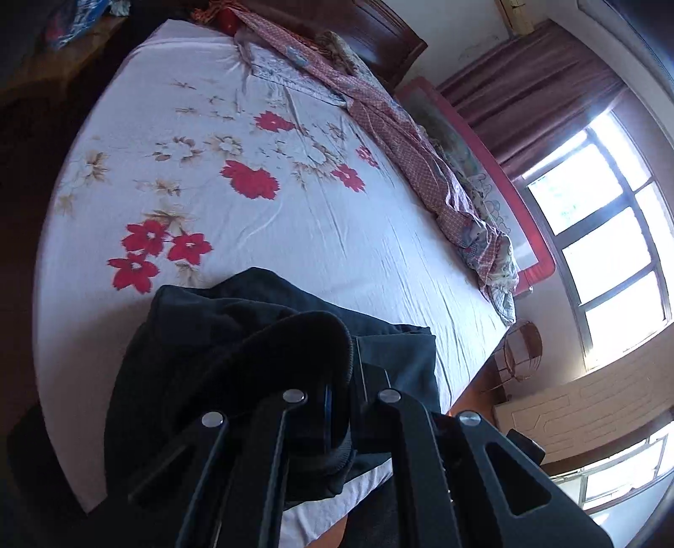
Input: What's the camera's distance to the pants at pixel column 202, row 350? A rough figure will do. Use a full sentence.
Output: Measured from the camera, the pants at pixel column 202, row 350 are 207 millimetres away.
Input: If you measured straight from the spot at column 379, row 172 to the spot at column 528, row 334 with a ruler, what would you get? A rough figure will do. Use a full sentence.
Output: From the spot at column 379, row 172 to the spot at column 528, row 334 it is 1891 millimetres.
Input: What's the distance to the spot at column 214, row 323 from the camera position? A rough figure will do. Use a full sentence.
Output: From the look of it, the spot at column 214, row 323 is 225 millimetres from the camera.
